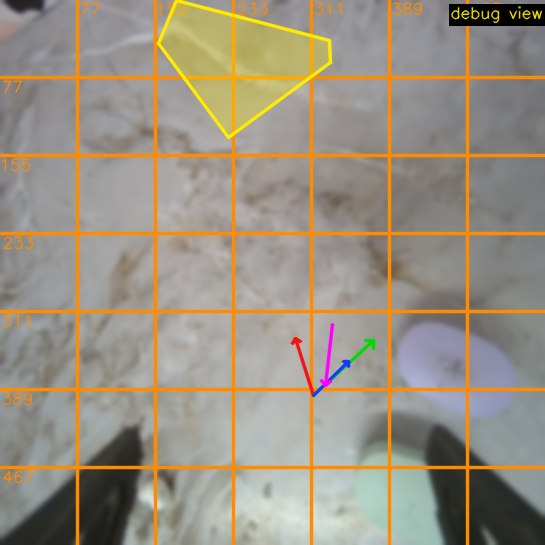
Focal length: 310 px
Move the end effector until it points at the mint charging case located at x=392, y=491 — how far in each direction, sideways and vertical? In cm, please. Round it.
Shift it 6 centimetres to the right and 9 centimetres down.

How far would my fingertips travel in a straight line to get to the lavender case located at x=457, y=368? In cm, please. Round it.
roughly 12 centimetres

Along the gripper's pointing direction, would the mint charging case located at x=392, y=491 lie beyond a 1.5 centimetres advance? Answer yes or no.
yes

